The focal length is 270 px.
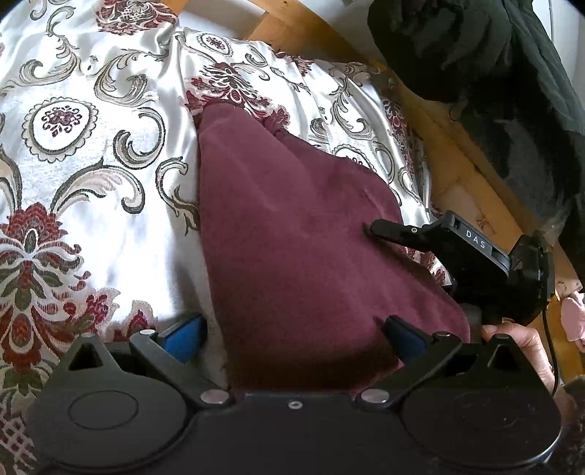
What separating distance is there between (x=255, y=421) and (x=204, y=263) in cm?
13.7

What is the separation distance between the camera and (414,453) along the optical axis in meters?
0.039

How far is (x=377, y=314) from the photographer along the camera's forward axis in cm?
14.9

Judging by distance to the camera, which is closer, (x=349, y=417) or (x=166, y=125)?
(x=349, y=417)

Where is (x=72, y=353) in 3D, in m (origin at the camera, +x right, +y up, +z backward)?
(-0.076, -0.035, -0.067)

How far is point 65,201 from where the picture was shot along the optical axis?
0.127 meters

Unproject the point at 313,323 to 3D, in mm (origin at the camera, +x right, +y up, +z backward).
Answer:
(10, -35, -133)

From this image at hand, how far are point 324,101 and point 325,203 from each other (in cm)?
27.4

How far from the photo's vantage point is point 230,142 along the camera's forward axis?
211 millimetres

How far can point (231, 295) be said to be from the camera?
0.472 ft

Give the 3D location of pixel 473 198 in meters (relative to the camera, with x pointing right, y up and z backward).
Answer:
(0.381, 0.115, -0.483)

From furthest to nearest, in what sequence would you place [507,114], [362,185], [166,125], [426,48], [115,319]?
1. [507,114]
2. [426,48]
3. [362,185]
4. [166,125]
5. [115,319]

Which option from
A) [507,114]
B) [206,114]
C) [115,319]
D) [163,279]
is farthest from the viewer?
[507,114]

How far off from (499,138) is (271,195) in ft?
1.548

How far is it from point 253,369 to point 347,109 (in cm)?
41.4

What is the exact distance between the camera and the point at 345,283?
153mm

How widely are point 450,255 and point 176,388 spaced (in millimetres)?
206

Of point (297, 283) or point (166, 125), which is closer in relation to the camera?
point (297, 283)

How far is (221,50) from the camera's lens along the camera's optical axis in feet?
1.037

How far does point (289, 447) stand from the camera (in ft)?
0.145

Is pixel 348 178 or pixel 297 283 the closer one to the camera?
pixel 297 283

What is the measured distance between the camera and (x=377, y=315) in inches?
5.85

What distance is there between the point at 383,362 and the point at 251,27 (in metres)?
0.565
